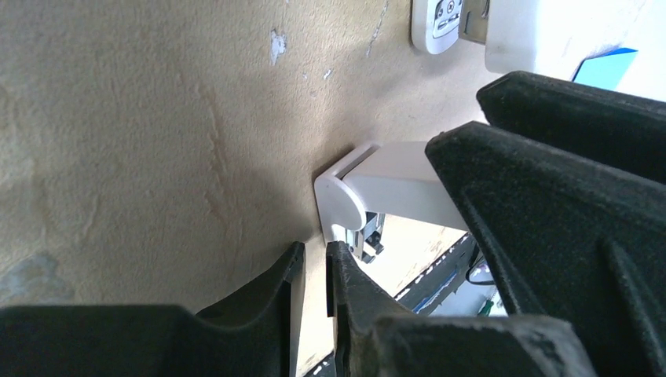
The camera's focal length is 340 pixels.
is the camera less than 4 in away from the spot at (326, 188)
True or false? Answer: false
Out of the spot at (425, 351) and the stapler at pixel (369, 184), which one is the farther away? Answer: stapler at pixel (369, 184)
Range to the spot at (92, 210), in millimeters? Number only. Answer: 80
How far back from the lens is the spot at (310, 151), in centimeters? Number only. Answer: 12.5
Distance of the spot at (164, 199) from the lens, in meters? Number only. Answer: 0.092
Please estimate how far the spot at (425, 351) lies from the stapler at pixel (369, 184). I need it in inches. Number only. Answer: 3.5
